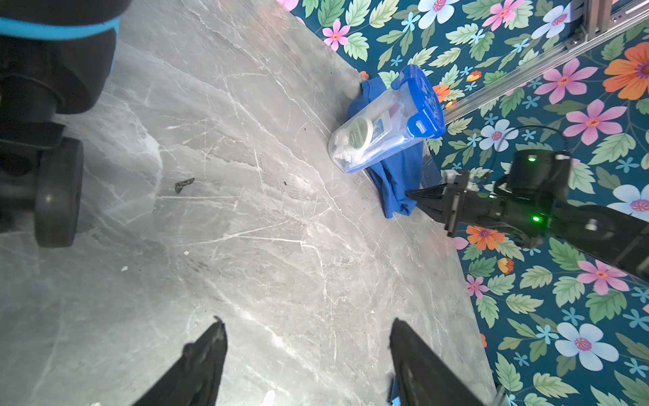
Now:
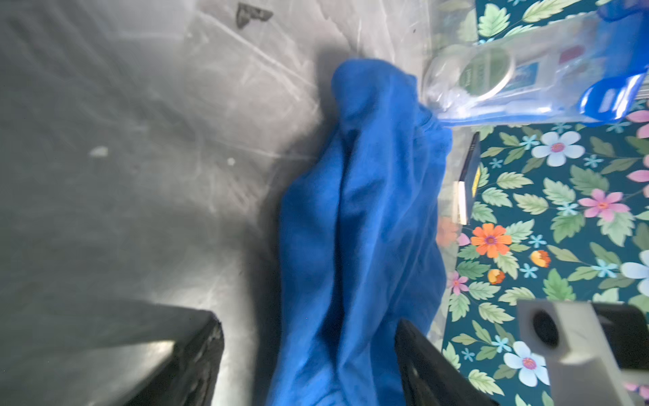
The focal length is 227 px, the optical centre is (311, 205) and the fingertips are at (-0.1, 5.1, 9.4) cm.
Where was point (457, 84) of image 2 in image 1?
[349, 144]
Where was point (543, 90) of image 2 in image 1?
[390, 131]
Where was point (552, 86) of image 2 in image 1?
[392, 129]
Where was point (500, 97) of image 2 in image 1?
[374, 143]
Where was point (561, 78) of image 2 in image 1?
[400, 121]
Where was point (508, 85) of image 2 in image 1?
[373, 135]
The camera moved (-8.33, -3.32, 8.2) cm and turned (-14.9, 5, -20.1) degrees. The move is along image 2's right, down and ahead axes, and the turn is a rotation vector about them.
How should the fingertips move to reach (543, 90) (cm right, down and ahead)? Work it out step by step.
Match in image 1: (390, 131)
Lens distortion: small
With the camera's turn undone = (390, 131) rotated by (14.9, -5, 20.1) degrees = (409, 96)
Parallax in x = 409 − 543 = -134 px
Pixels from centre = 409 − 311 = 98 px
Depth = (focal length × move right − pixels from centre × move ahead) ÷ parallax = (227 × (-8.33) − 98 × 8.2) ÷ (-134) = (-1890.91 − 803.6) ÷ (-134) = -2694.51 ÷ (-134) = 20.1 cm
Right of the camera ≈ 20.5 cm
Down from the camera ≈ -9.5 cm
Offset = (right, down, depth) − fingertips = (20.5, -9.5, 20.1) − (-0.1, 5.1, 9.4) = (20.6, -14.6, 10.7) cm
Would the fingertips close on that exact spot? no
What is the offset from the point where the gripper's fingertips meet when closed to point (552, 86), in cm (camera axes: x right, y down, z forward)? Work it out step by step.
Match in image 1: (392, 129)
Lens distortion: small
With the camera's turn undone = (392, 129) rotated by (14.9, -5, 20.1) degrees = (411, 94)
Parallax in x = 411 − 552 = -141 px
Pixels from centre = 411 − 311 = 100 px
Depth = (focal length × move right − pixels from centre × move ahead) ÷ parallax = (227 × (-8.33) − 100 × 8.2) ÷ (-141) = (-1890.91 − 820) ÷ (-141) = -2710.91 ÷ (-141) = 19.2 cm
Right of the camera ≈ 20.4 cm
Down from the camera ≈ -9.4 cm
Offset = (right, down, depth) − fingertips = (20.4, -9.4, 19.2) − (-0.1, 5.1, 9.4) = (20.5, -14.5, 9.8) cm
Would the fingertips close on that exact spot? no
